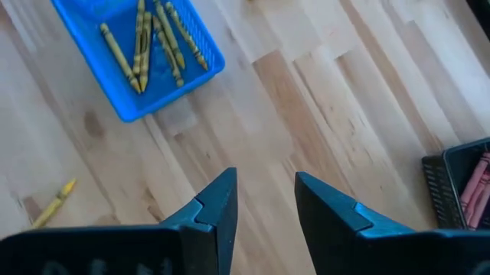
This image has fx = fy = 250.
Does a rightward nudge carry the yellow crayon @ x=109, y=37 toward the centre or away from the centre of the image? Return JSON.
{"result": "toward the centre"}
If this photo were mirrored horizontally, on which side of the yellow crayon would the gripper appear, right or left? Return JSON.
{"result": "left"}
